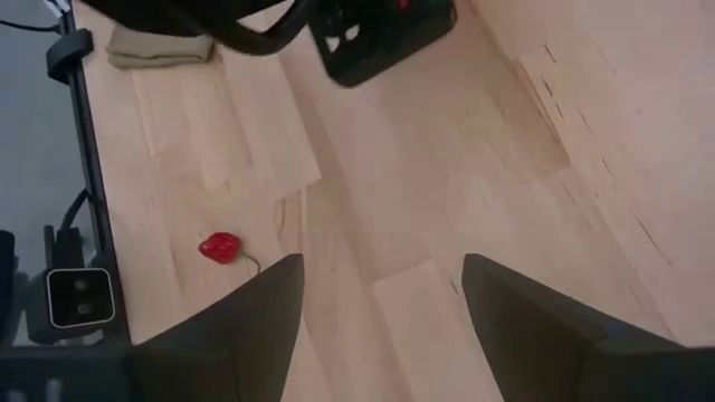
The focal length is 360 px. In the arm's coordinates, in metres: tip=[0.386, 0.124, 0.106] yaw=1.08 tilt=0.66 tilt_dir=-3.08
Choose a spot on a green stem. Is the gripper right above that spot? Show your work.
Green stem: at (255, 261)
Where the gripper would land: (446, 269)
Gap right in the picture ≈ -0.130 m
Gap up in the picture ≈ 0.006 m
Picture right, in the arm's axes = (cos(yaw), sin(yaw)) = (cos(1.08), sin(1.08)) = (0.471, 0.882)
Picture up, in the arm's axes = (-sin(yaw), cos(yaw)) = (-0.882, 0.471)
Move = gap right × picture right + gap up × picture up = -0.130 × (0.471, 0.882) + 0.006 × (-0.882, 0.471) = (-0.067, -0.112) m
Target = tip + move = (0.386, 0.124) + (-0.067, -0.112) = (0.319, 0.012) m
Distance to move = √((-0.067)² + (-0.112)²) = 0.131 m
Lined up (within 0.02 m)? 0.131 ≥ 0.02, so no
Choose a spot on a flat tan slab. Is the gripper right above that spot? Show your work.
Flat tan slab: at (158, 46)
Where the gripper would land: (446, 269)
Gap right in the picture ≈ -0.234 m
Gap up in the picture ≈ 0.192 m
Picture right, in the arm's axes = (cos(yaw), sin(yaw)) = (cos(1.08), sin(1.08)) = (0.471, 0.882)
Picture up, in the arm's axes = (-sin(yaw), cos(yaw)) = (-0.882, 0.471)
Move = gap right × picture right + gap up × picture up = -0.234 × (0.471, 0.882) + 0.192 × (-0.882, 0.471) = (-0.280, -0.116) m
Target = tip + move = (0.386, 0.124) + (-0.280, -0.116) = (0.106, 0.008) m
Distance to move = √((-0.280)² + (-0.116)²) = 0.303 m
Lined up (within 0.02 m)? 0.303 ≥ 0.02, so no
